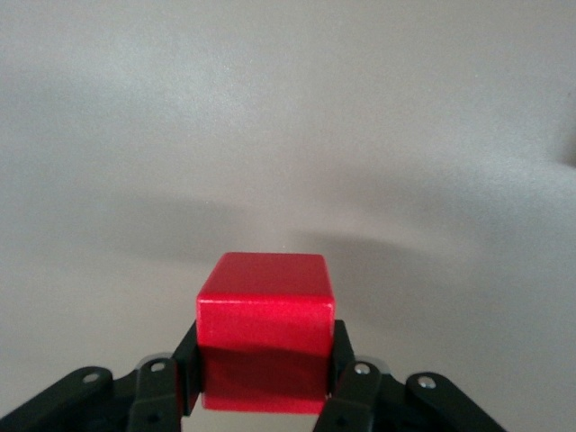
how far away is the red block from the camera in this shot
Report lengths in m. Leave out the unit.
0.124
I'm curious how wide the red block is. Report lengths in m. Leave out the unit.
0.049
